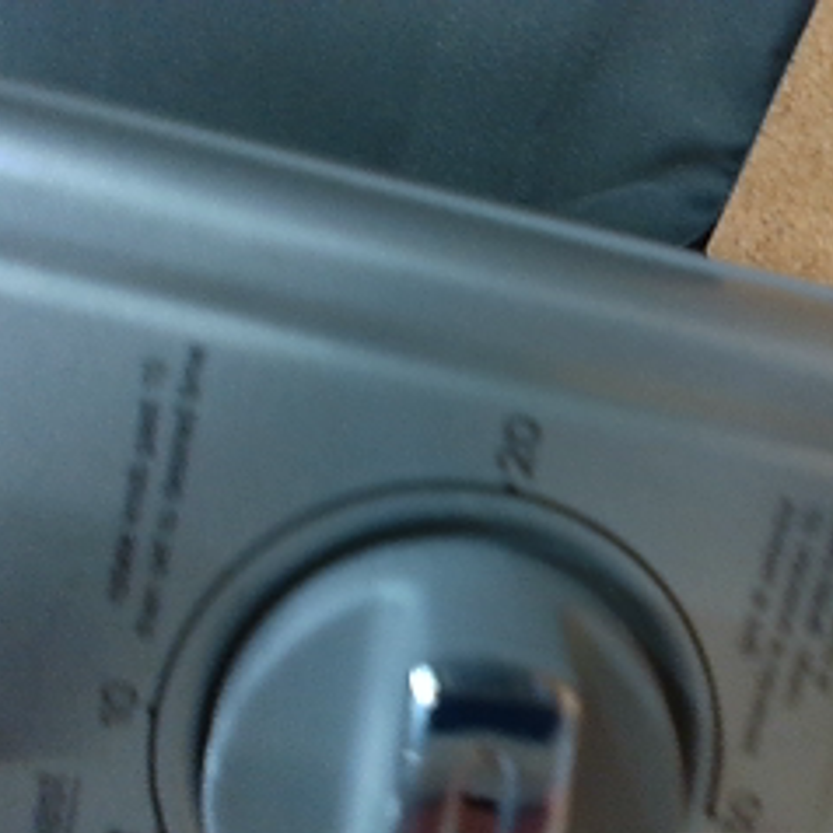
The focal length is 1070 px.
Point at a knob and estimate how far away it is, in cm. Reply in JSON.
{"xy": [442, 691], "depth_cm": 6.4}
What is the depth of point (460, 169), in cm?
34.8
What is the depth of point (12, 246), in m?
0.072
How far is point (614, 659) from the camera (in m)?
0.077
